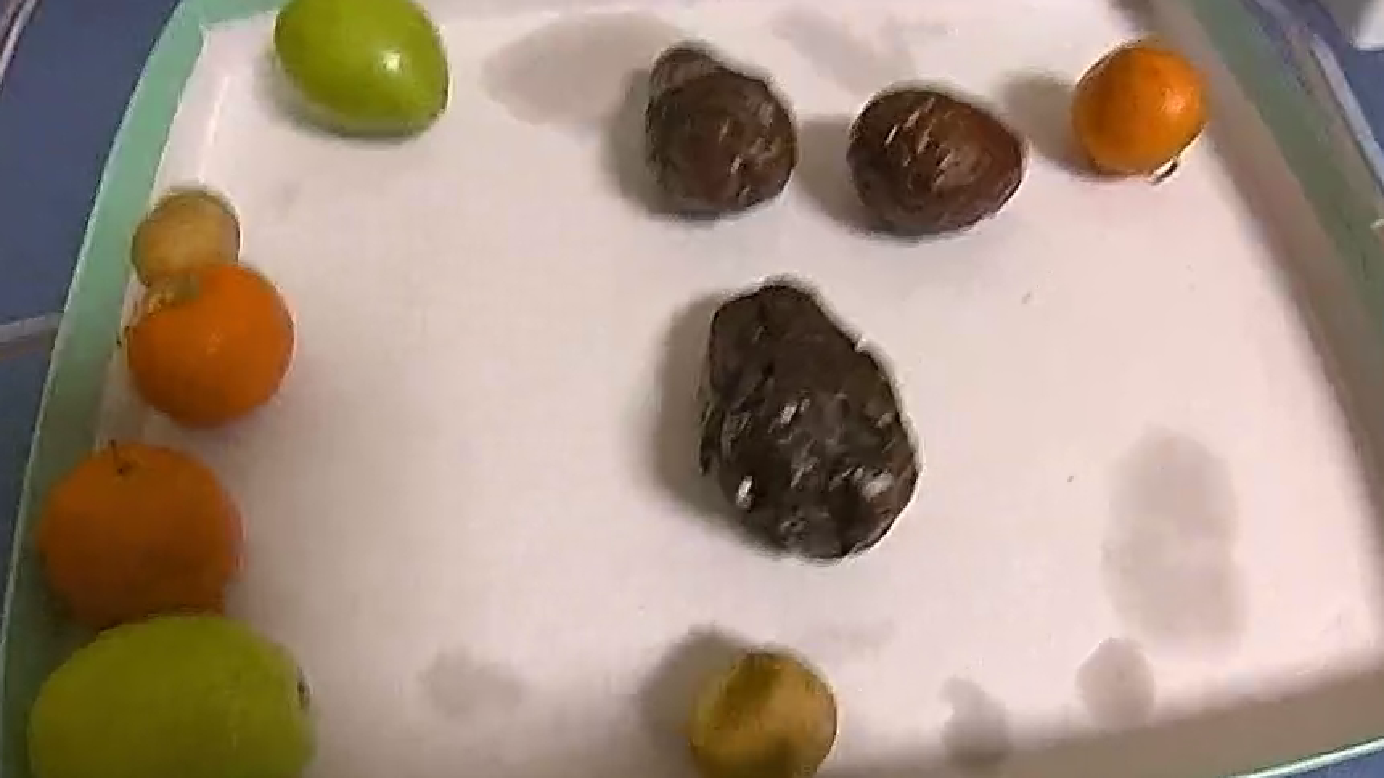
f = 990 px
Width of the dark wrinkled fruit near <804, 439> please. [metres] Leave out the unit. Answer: 0.035
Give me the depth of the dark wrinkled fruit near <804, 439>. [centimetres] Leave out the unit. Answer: 15.4
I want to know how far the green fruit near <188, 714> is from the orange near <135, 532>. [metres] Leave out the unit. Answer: 0.038
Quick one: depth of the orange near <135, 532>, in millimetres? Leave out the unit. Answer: 166
